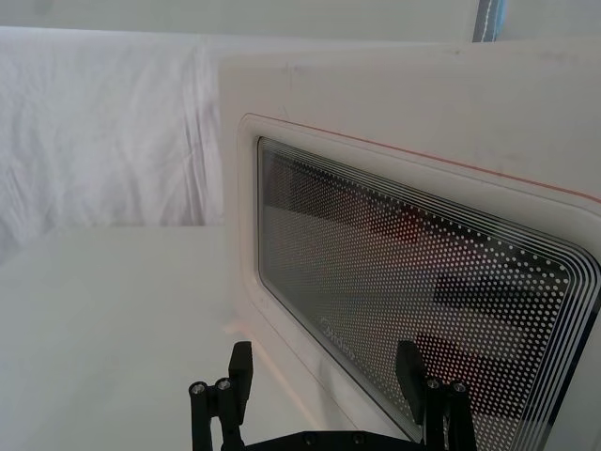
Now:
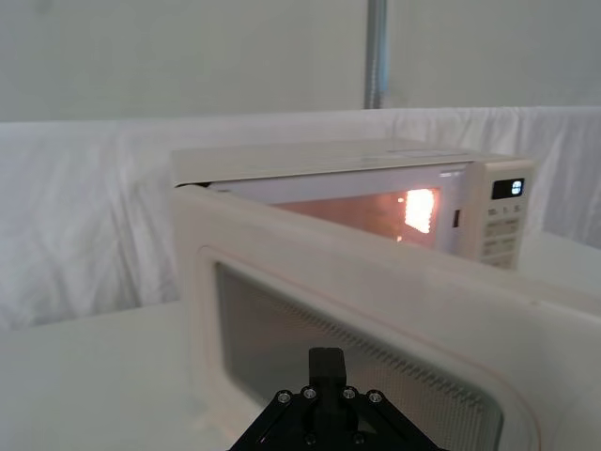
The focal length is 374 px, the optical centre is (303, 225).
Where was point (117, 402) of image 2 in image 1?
[159, 297]
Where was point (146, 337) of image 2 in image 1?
[200, 250]
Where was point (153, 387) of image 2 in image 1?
[194, 291]
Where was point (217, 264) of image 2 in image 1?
[258, 139]
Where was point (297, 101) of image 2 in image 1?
[392, 39]
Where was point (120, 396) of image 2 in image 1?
[162, 293]
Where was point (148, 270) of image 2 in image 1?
[215, 193]
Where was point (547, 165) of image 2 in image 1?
out of view
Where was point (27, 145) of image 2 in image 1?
[117, 52]
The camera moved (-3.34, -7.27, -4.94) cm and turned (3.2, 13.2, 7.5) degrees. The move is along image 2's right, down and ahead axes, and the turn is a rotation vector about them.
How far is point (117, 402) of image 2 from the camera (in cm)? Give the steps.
Same point in image 1: (159, 297)
Lens distortion: small
With the camera's turn undone = (159, 297) rotated by (-3.2, -13.2, -7.5) degrees = (60, 357)
Disparity in x = 60 − 117 = -57 px
Pixels from centre = 60 − 303 = -243 px
Depth = (focal length × move right − pixels from centre × move ahead) ÷ disparity = (374 × (-3.34) − (-243) × (-4.94)) ÷ (-57) = (-1249.16 − 1200.42) ÷ (-57) = -2449.58 ÷ (-57) = 43.0 cm
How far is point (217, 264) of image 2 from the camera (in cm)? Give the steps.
Same point in image 1: (258, 139)
Lens distortion: small
With the camera's turn undone = (258, 139) rotated by (-3.2, -13.2, -7.5) degrees = (157, 169)
Disparity in y = 169 − 264 = -95 px
Pixels from centre = 169 − 225 = -56 px
Depth = (focal length × move down − pixels from centre × move ahead) ÷ disparity = (374 × (-7.27) − (-56) × (-4.94)) ÷ (-95) = (-2718.98 − 276.64) ÷ (-95) = -2995.62 ÷ (-95) = 31.5 cm
